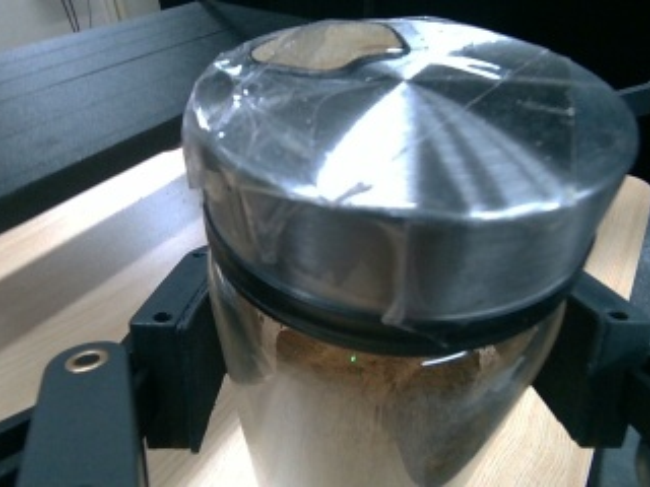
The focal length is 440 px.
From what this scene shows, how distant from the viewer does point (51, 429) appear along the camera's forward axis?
5.4 centimetres

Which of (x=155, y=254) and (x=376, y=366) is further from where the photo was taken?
(x=155, y=254)

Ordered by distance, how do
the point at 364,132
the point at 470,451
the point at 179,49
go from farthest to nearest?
the point at 179,49 > the point at 470,451 > the point at 364,132

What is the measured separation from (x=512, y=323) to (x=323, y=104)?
1.60 inches

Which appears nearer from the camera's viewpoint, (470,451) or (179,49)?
(470,451)

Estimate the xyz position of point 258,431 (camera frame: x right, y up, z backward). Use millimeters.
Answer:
(-13, -36, -84)

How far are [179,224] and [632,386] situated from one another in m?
0.396

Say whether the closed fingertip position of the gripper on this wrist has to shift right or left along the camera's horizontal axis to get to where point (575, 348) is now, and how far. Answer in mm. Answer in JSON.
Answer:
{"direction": "right", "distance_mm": 36}

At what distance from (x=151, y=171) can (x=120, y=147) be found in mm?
296

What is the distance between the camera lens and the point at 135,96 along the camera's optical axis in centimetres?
25.6

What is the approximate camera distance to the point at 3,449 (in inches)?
2.46

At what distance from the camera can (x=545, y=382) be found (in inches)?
3.38

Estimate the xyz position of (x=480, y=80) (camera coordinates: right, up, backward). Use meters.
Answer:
(0.024, 0.025, -0.068)

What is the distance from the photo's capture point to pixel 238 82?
68 millimetres

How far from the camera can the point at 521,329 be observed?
6.4 cm

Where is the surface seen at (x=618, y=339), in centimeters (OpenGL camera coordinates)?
(4.8, -1.6, -7.2)

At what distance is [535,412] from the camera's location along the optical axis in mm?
281

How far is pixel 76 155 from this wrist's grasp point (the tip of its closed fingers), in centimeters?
15.9

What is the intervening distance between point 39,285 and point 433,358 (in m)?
0.386

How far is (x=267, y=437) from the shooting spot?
0.270 ft

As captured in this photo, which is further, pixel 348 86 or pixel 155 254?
pixel 155 254

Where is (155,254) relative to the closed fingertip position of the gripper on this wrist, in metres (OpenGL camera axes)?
(-0.157, -0.002, -0.272)

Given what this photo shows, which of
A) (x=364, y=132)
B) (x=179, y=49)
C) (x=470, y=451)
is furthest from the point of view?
(x=179, y=49)

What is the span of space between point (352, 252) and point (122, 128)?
8.32 inches

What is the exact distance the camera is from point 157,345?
0.236 ft

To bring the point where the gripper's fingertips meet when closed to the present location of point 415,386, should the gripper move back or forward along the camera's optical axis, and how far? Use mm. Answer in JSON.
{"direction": "back", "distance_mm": 49}

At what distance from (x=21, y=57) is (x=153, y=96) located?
124mm
